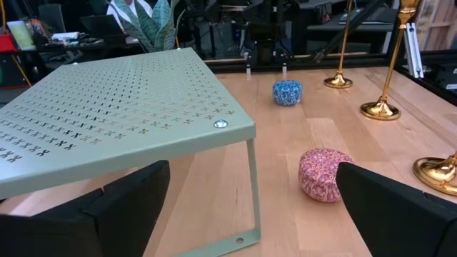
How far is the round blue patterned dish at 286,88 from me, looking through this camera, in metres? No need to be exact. Close to 0.49 metres.
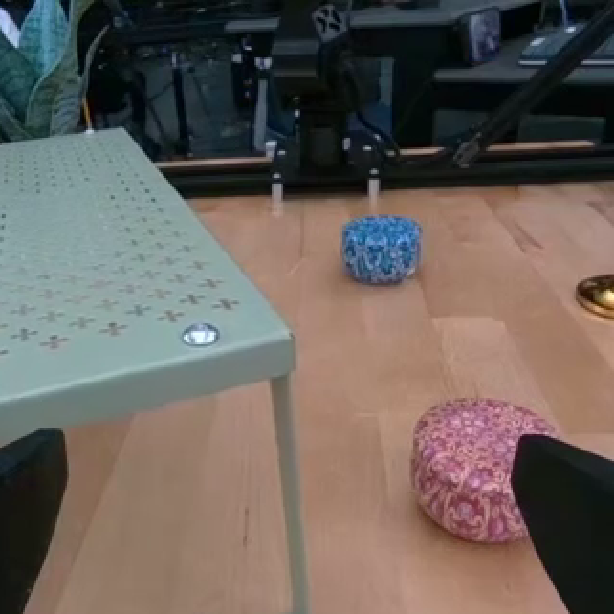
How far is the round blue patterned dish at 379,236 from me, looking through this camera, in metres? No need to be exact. Close to 0.49 metres.
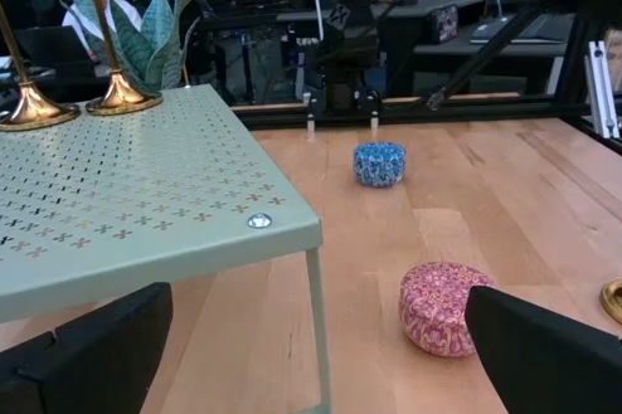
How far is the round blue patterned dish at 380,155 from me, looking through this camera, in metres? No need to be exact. Close to 0.49 metres.
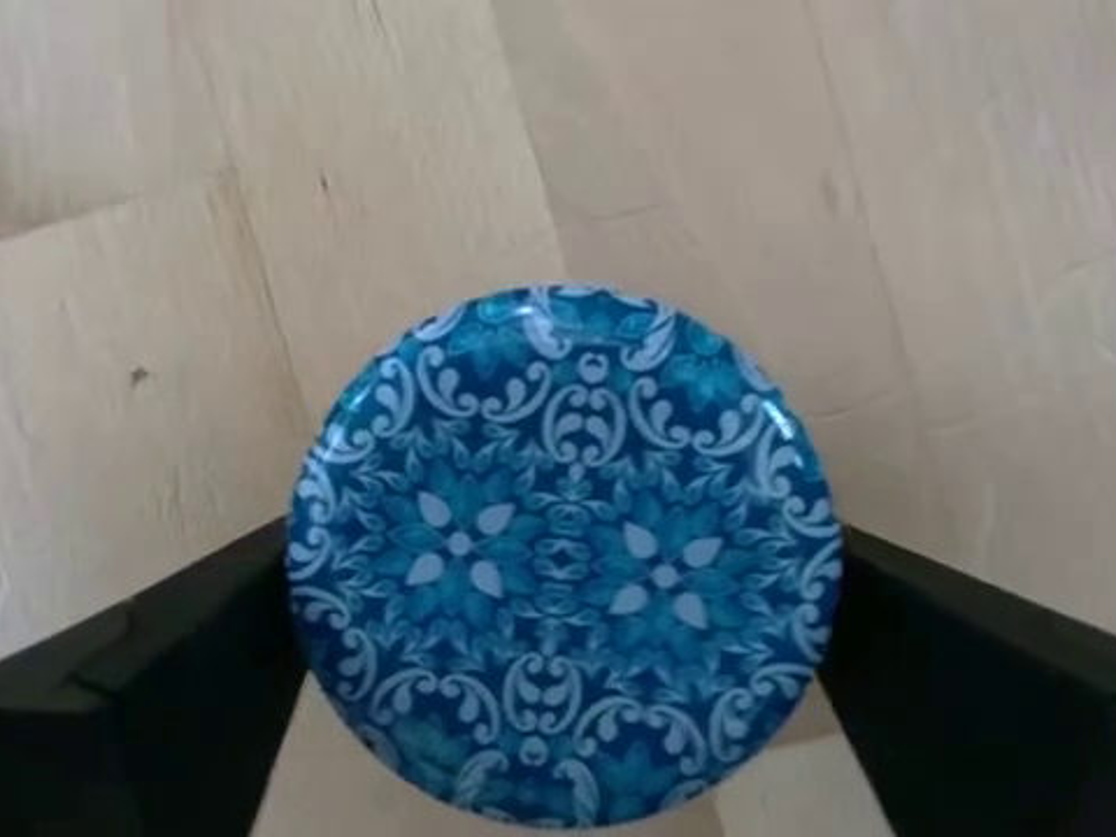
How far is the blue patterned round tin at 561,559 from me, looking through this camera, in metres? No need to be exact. Close to 0.08 metres.
